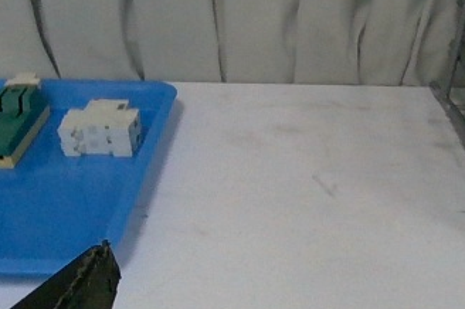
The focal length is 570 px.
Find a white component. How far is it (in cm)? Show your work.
Position in the image: (101, 128)
Edge pixels: (58, 127), (141, 127)
Size in pixels = 141 - 58 = 83 px
Physical size ~ 8.3 cm
Distance from the camera = focal length * physical size / size in pixels = 570 * 8.3 / 83 = 57.0 cm
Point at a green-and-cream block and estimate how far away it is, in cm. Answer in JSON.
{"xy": [10, 125], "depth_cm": 59.1}
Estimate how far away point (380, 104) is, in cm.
72.1
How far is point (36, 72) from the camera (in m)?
0.754
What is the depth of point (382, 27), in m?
0.707
